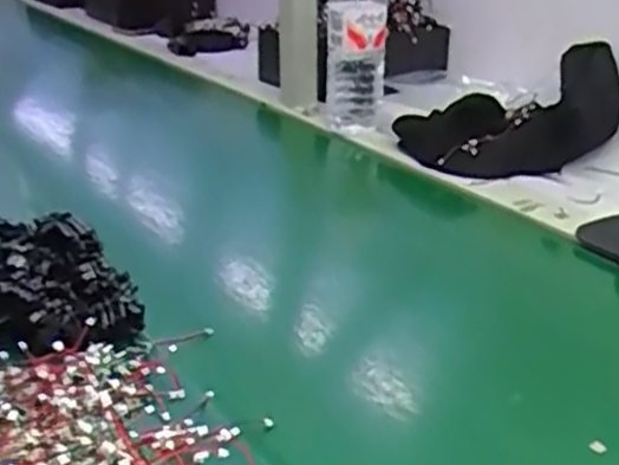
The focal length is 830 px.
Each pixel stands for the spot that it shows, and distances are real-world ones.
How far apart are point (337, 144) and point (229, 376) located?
0.479m

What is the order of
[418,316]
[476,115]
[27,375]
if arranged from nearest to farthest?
[27,375] < [476,115] < [418,316]

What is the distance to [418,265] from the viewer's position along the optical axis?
1255mm

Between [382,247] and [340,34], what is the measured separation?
0.344 meters

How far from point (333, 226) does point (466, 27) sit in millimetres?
450

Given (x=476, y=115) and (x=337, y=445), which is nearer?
(x=476, y=115)

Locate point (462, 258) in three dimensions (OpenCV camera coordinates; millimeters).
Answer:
(226, 38, 1239)

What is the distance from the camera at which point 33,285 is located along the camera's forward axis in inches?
23.05

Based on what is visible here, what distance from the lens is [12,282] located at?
579 millimetres

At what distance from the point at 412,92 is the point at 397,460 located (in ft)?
2.231

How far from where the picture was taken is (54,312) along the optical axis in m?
0.569

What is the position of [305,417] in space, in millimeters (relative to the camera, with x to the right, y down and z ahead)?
(-7, 308, 1390)

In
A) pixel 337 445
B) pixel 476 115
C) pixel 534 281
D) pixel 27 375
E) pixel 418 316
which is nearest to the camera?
pixel 27 375

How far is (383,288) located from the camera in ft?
4.228

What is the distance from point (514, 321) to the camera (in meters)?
1.281

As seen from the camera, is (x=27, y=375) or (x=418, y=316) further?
(x=418, y=316)

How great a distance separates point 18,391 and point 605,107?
0.785 meters

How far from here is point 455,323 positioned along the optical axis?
4.348 feet

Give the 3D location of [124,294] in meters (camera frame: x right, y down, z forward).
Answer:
(-0.130, 0.043, 0.580)

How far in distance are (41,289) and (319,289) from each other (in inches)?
29.49

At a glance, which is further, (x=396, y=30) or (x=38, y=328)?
(x=396, y=30)

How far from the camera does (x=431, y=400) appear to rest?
1.385 metres

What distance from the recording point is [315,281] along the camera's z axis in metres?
1.285
